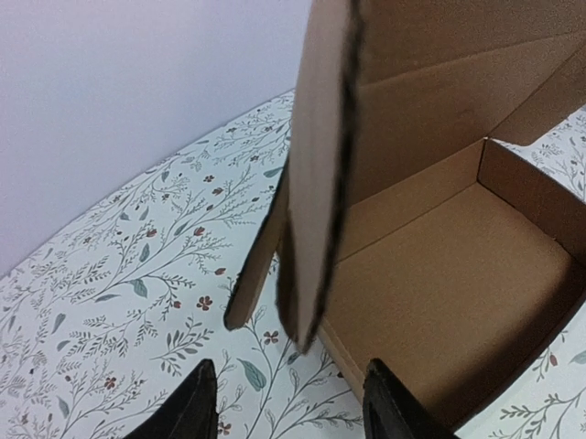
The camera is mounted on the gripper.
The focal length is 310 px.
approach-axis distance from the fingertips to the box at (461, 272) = 0.141 m
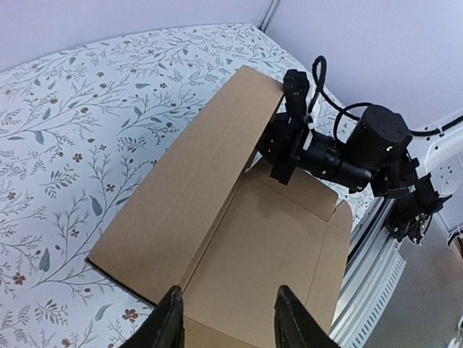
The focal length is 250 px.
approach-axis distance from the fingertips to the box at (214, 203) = 0.083 m
